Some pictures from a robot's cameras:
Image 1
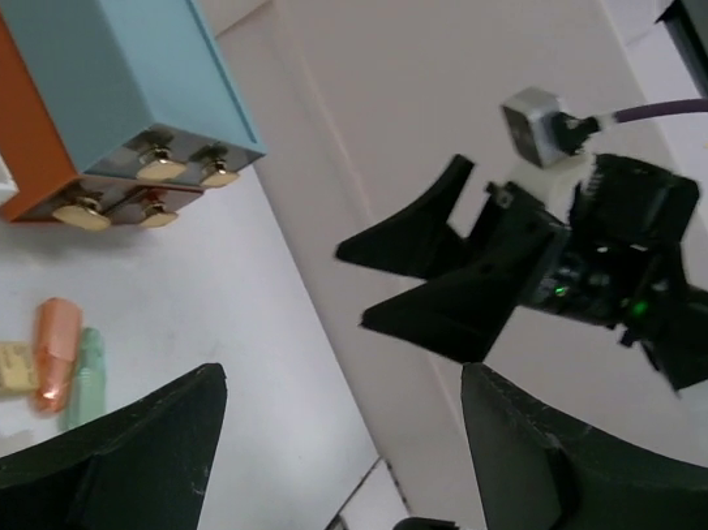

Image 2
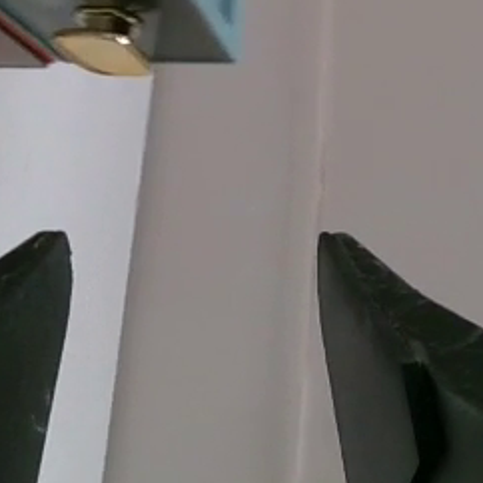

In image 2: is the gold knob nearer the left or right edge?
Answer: Left
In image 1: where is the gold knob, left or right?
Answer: Left
